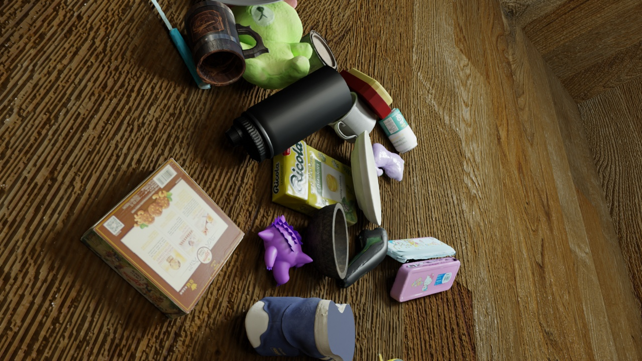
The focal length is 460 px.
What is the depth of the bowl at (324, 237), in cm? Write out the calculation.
Edge pixels: (336, 203), (336, 279)
True size across the line of sight ≈ 12.3 cm
Size in pixels = 279 - 203 = 76 px
Depth = focal length * true size / size in pixels = 460 * 12.3 / 76 = 74.4 cm
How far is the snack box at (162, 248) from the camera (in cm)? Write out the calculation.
Edge pixels: (124, 196), (212, 282)
True size across the line of sight ≈ 15.2 cm
Size in pixels = sqrt((212 - 124)^2 + (282 - 196)^2) = 123 px
Depth = focal length * true size / size in pixels = 460 * 15.2 / 123 = 56.8 cm
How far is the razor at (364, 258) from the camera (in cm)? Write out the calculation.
Edge pixels: (375, 228), (350, 285)
True size across the line of sight ≈ 11.2 cm
Size in pixels = sqrt((375 - 350)^2 + (285 - 228)^2) = 62 px
Depth = focal length * true size / size in pixels = 460 * 11.2 / 62 = 83.1 cm
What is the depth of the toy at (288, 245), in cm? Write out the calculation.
Edge pixels: (258, 233), (289, 279)
True size across the line of sight ≈ 8.3 cm
Size in pixels = sqrt((289 - 258)^2 + (279 - 233)^2) = 55 px
Depth = focal length * true size / size in pixels = 460 * 8.3 / 55 = 69.4 cm
